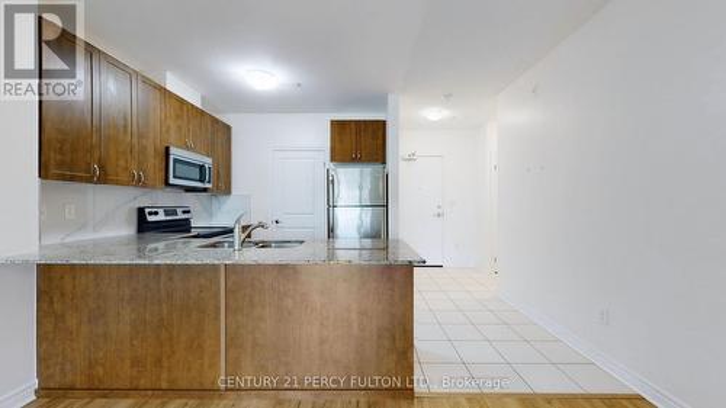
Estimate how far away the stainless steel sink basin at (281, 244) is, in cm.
263.0
